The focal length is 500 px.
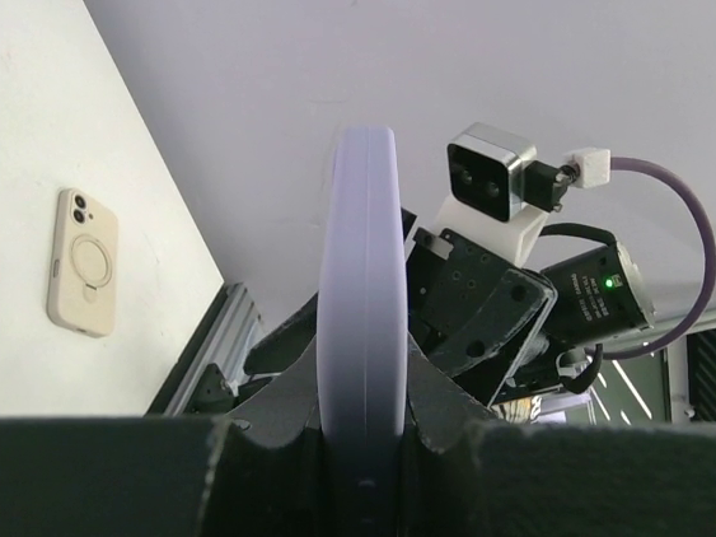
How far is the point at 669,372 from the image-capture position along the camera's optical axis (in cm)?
386.2

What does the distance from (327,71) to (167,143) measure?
0.896 feet

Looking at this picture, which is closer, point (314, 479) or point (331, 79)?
point (314, 479)

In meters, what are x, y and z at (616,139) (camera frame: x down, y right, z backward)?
(-0.192, 0.384, -0.729)

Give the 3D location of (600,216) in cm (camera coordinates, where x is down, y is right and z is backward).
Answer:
(-8.3, 39.0, -78.9)

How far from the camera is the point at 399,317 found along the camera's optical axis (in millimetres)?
74

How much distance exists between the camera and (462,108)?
28.57 inches

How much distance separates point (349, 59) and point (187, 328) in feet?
1.439

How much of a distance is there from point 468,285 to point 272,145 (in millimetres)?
579

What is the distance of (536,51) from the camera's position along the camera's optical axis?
0.681 meters

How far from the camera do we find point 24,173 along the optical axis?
476 mm

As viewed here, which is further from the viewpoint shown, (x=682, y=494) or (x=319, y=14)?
(x=319, y=14)

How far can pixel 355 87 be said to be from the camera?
28.53 inches

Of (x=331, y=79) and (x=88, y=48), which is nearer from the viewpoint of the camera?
(x=88, y=48)

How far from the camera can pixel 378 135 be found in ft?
0.349

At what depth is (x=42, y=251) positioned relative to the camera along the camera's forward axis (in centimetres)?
47.4

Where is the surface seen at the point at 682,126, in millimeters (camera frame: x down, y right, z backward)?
(-208, 475, -713)

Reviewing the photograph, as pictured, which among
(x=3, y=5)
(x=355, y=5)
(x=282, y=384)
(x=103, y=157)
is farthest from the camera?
(x=355, y=5)

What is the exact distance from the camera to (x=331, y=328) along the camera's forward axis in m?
0.073

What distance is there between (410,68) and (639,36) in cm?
31.2

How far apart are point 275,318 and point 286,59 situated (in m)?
0.450

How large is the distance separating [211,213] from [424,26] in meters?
0.438

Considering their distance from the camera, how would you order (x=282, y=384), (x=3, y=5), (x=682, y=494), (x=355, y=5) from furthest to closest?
1. (x=355, y=5)
2. (x=3, y=5)
3. (x=282, y=384)
4. (x=682, y=494)
